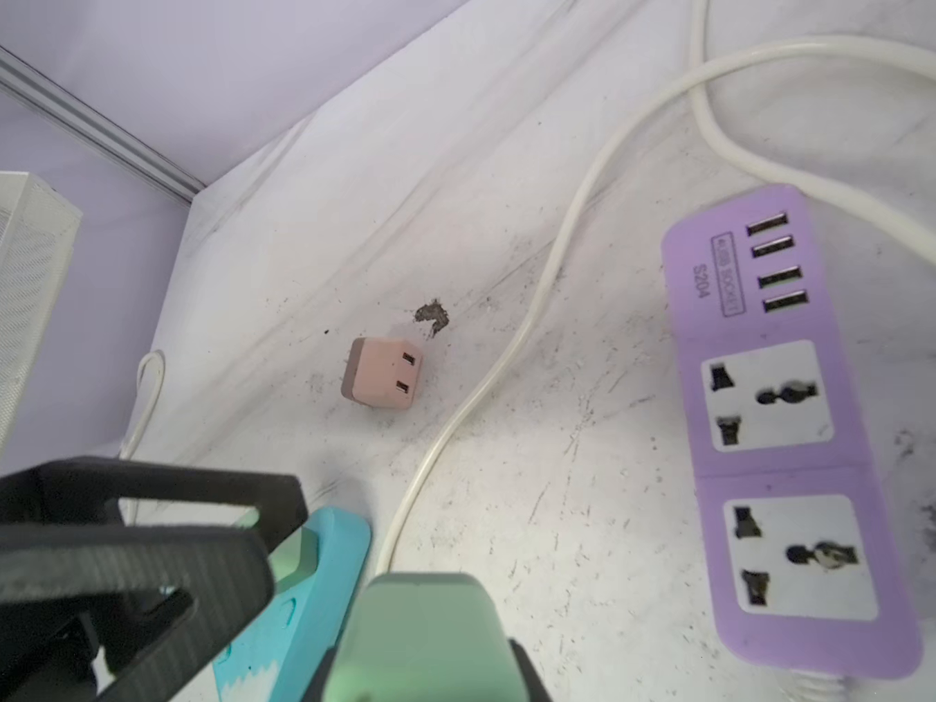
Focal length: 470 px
Q1. With the camera turned upside down around its lens axis, which side of the purple power strip located at column 785, row 445 would the green plug located at column 411, row 691 be on, right or left?
A1. right

Q2. Sorting items by how far they are from the camera, farthest first, does the purple power strip located at column 785, row 445 come after the green plug located at column 411, row 691?
A2. no

Q3. Listing them right to left as the camera sees them, which should I name first, the loose pink plug located at column 382, row 378 or the purple power strip located at column 785, row 445?
A3. the purple power strip

